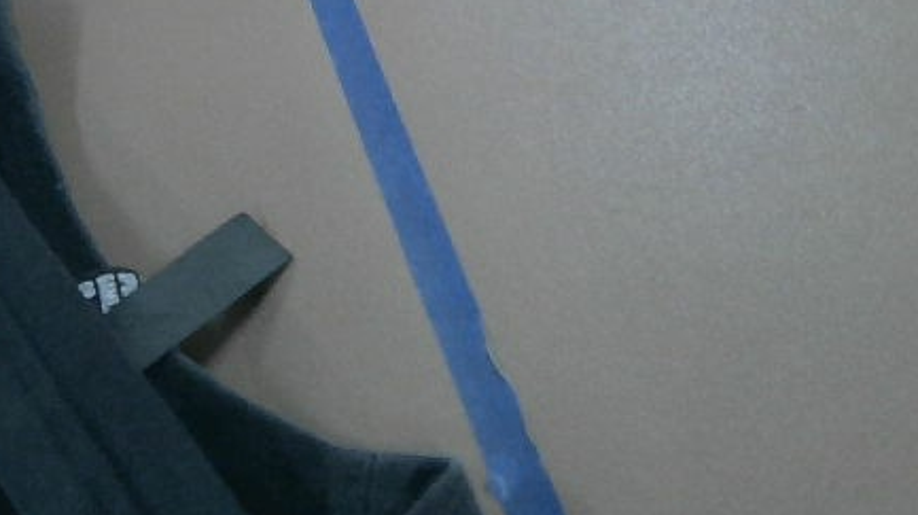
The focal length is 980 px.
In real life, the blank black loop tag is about 37 mm long.
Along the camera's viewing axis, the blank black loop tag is 206 mm out.
